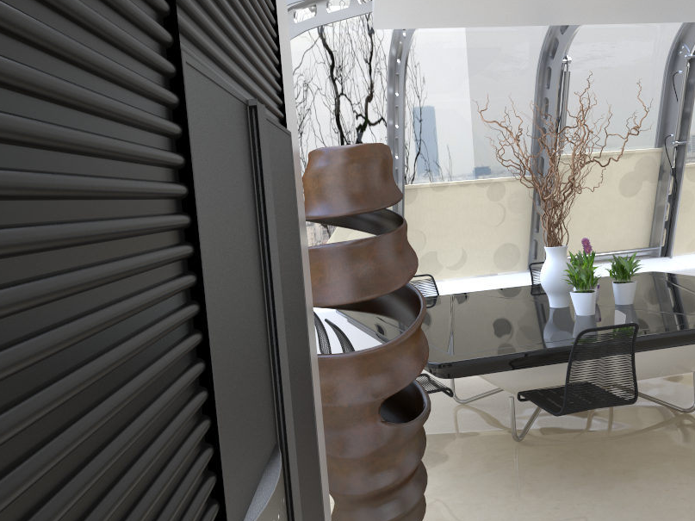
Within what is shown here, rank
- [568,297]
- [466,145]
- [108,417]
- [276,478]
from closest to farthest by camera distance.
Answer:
[108,417], [276,478], [568,297], [466,145]

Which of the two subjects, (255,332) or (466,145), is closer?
(255,332)

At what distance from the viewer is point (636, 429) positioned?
16.1 ft

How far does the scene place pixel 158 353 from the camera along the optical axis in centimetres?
68

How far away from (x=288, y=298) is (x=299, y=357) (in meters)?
0.17

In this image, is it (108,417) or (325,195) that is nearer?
(108,417)

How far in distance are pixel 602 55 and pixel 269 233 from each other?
7.09 metres

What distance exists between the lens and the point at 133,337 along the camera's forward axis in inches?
23.6

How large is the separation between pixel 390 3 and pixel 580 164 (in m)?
1.65

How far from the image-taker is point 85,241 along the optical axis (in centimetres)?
51

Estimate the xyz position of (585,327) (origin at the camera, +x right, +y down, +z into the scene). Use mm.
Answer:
(1423, 402, 4526)

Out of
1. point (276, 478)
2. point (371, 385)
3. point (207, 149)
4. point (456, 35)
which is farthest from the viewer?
point (456, 35)

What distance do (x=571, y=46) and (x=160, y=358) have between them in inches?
293

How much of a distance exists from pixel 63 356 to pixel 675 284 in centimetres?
616

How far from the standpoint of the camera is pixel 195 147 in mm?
844

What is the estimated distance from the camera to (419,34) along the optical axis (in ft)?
22.7

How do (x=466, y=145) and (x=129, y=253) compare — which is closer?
(x=129, y=253)

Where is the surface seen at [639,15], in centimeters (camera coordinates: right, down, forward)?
(232, -194, 599)

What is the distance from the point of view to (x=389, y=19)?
550cm

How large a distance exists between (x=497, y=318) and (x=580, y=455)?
105 centimetres

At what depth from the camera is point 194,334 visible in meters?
0.79

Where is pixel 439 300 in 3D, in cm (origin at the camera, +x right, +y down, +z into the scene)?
(75, 33, 617)

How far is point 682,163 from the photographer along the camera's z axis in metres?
7.89
